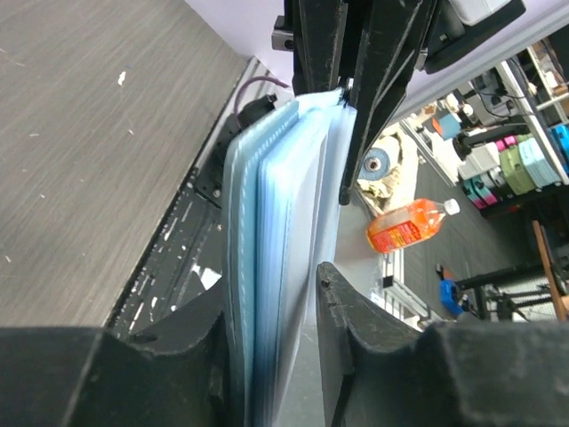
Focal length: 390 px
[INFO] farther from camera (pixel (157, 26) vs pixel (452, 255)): pixel (452, 255)
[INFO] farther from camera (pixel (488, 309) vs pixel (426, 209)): pixel (488, 309)
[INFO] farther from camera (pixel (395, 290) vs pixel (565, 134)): pixel (565, 134)
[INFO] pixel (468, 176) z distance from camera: 4.77 metres
